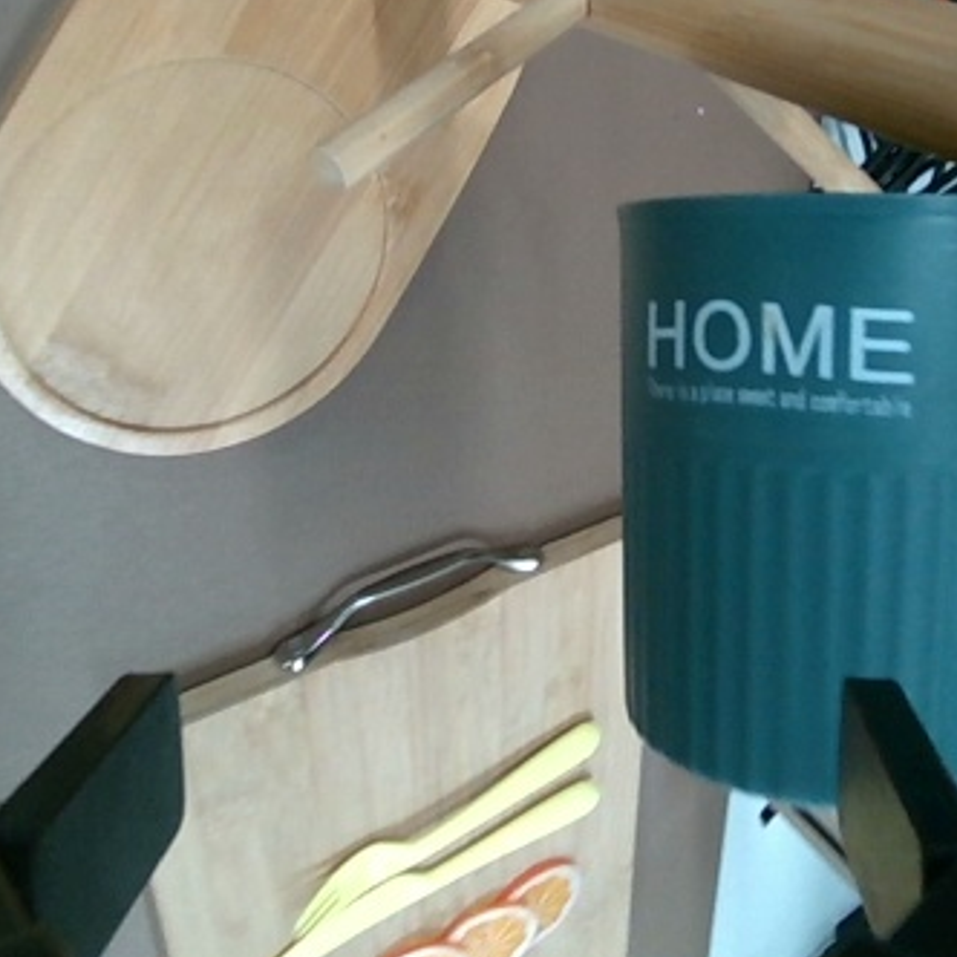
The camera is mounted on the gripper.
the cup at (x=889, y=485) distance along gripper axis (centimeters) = 1.0
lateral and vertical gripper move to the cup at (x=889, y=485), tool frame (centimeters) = right by 5.8 and up by 3.6
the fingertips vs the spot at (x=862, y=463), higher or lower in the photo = lower
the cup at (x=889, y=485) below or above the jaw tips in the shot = above
